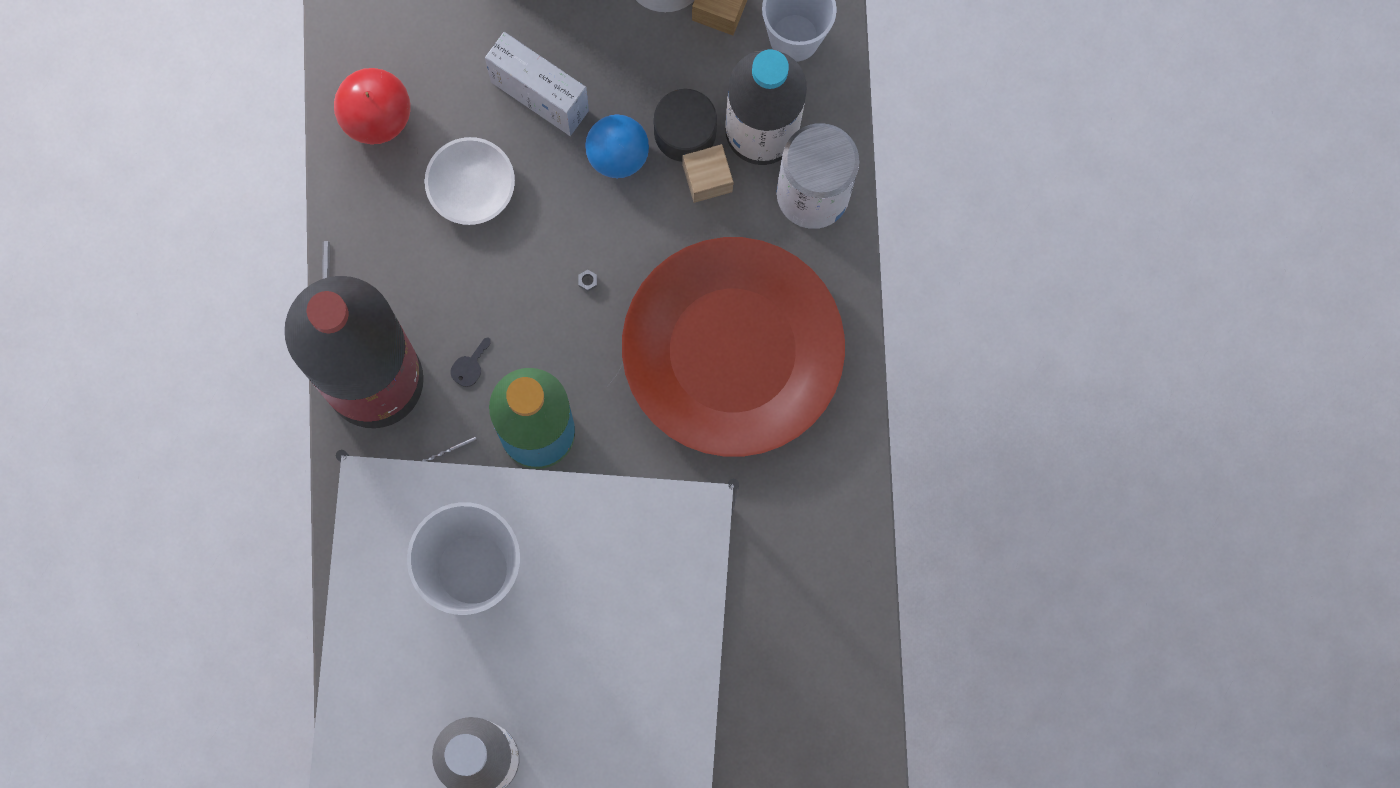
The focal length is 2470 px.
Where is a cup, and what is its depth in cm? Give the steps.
Position in the image: (798, 25)
Endpoints: (767, 31), (829, 31)
Size in pixels = 829 − 767 = 62 px
Real size ≈ 5.9 cm
Depth = focal length × real size / size in pixels = 2470 × 5.9 / 62 = 235.0 cm
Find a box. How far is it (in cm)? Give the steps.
Position in the image: (537, 83)
Endpoints: (489, 51), (584, 115)
Size in pixels = √((584 − 489)² + (115 − 51)²) = 115 px
Real size ≈ 10.2 cm
Depth = focal length × real size / size in pixels = 2470 × 10.2 / 115 = 219.1 cm
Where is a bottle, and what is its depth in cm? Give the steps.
Position in the image: (764, 105)
Endpoints: (727, 103), (802, 111)
Size in pixels = √((802 − 727)² + (111 − 103)²) = 75 px
Real size ≈ 6.5 cm
Depth = focal length × real size / size in pixels = 2470 × 6.5 / 75 = 214.1 cm
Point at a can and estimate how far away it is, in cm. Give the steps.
Position in the image: (817, 175)
Endpoints: (780, 168), (853, 183)
Size in pixels = √((853 − 780)² + (183 − 168)²) = 75 px
Real size ≈ 6.4 cm
Depth = focal length × real size / size in pixels = 2470 × 6.4 / 75 = 210.8 cm
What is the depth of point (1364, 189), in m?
3.049
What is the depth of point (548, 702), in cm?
197.4
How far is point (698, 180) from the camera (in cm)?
219.3
